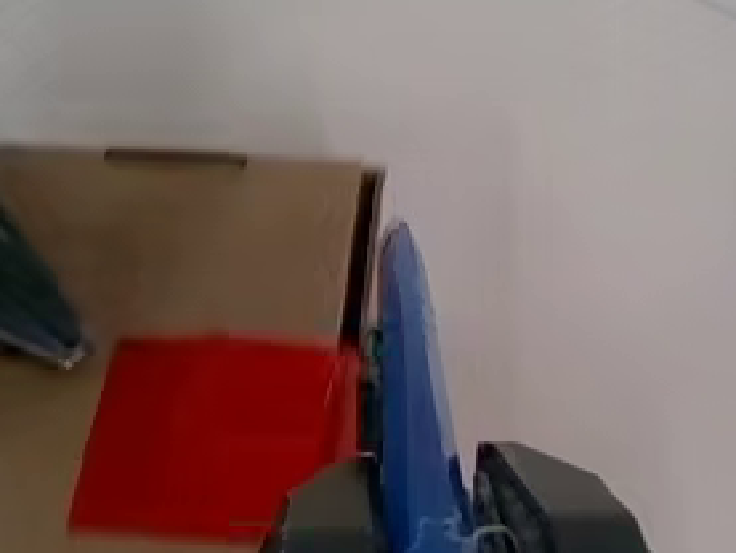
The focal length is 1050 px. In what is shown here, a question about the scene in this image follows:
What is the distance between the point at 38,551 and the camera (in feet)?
0.65

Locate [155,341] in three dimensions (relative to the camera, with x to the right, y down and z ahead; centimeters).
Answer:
(-4.5, 1.4, 22.1)

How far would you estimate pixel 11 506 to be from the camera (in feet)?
0.67

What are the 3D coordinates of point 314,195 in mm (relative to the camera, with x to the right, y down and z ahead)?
(-12, -18, 240)

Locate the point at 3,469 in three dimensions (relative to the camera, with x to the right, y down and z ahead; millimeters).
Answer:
(-73, 39, 208)

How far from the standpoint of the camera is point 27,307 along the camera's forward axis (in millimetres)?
213

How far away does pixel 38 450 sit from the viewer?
0.21 meters

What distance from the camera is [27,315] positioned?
0.21 metres

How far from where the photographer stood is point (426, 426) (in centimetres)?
9.2

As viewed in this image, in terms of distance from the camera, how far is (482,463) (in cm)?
9.1

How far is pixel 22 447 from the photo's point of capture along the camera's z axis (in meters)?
0.21

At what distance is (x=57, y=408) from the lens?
8.47 inches
